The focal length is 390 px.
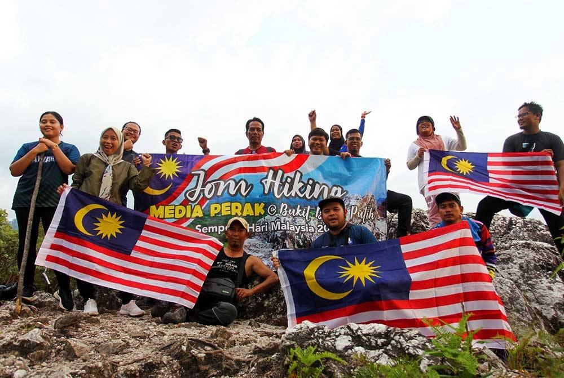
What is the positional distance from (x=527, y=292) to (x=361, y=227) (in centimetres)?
338

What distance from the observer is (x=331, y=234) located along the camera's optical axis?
17.5ft

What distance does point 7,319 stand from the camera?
14.9 ft

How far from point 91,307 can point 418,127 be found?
6.01 meters

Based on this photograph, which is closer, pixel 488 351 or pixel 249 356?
pixel 488 351

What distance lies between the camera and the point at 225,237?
6.54 metres

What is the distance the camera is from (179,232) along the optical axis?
18.9 ft

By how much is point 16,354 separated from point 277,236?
154 inches

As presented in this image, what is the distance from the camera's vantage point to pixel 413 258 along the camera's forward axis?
466cm

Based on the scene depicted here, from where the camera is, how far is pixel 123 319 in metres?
5.05

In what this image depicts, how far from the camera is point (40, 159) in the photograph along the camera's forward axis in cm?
531

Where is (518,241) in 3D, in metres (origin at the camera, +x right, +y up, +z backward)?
(4.46, -1.00, -7.35)

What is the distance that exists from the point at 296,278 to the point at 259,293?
43.3 inches

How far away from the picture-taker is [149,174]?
564 centimetres

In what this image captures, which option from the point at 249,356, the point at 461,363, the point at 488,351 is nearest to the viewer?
the point at 461,363

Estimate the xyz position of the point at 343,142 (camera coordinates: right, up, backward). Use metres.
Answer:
(1.29, 0.97, -8.16)

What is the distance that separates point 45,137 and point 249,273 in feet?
11.3

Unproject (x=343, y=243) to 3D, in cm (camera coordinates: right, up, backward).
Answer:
(82, -72, -518)

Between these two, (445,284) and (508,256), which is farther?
(508,256)

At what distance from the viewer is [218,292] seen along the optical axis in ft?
17.4

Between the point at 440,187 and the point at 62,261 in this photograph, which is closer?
the point at 62,261

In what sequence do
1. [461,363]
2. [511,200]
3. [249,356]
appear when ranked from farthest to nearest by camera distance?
[511,200] > [249,356] > [461,363]

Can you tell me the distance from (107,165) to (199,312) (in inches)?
98.3
